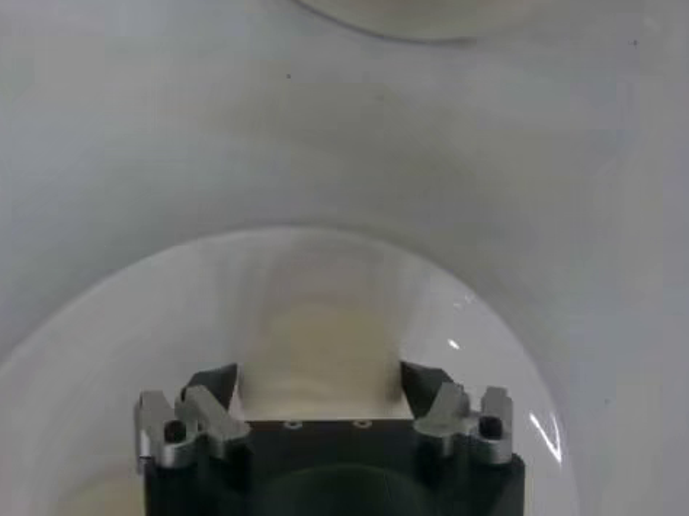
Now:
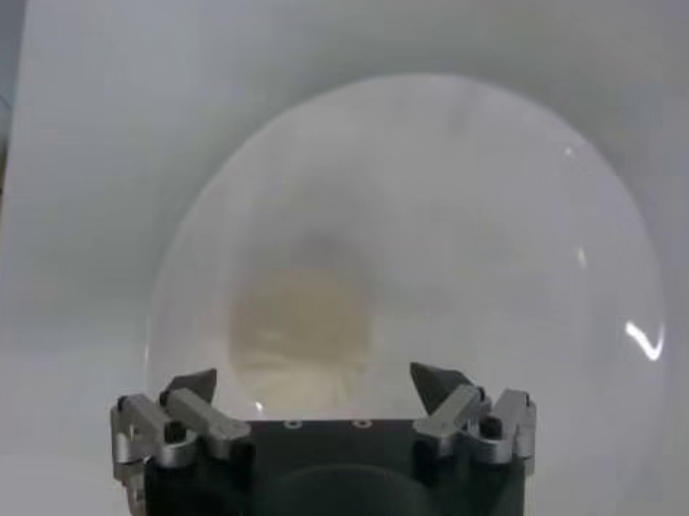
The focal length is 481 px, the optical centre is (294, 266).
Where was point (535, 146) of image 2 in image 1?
[418, 286]
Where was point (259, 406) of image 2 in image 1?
out of view
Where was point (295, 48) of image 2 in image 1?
[119, 185]
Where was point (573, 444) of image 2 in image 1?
out of view
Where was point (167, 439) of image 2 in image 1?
on the gripper
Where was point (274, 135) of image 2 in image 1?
[84, 302]
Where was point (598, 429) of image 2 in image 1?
out of view
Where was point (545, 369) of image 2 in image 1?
out of view
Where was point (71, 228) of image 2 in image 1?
out of view
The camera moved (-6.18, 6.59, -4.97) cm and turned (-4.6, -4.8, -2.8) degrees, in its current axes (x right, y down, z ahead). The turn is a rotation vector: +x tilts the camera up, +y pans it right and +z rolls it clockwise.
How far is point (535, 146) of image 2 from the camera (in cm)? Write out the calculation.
Same point in image 1: (418, 286)
Lens distortion: small
Without the rotation = (418, 286) rotated by (4.6, 4.8, 2.8) degrees = (462, 255)
Disparity in y = 255 - 146 = 109 px
Pixels from centre = 255 - 266 = -11 px
Depth = (focal length × move down - pixels from centre × move ahead) / disparity = (481 × 6.59 - (-11) × (-4.97)) / 109 = (3169.79 - 54.67) / 109 = 3115.12 / 109 = 28.6 cm
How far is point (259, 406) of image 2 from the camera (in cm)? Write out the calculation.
Same point in image 1: out of view, so can't triangulate
Estimated depth ≈ 27.9 cm
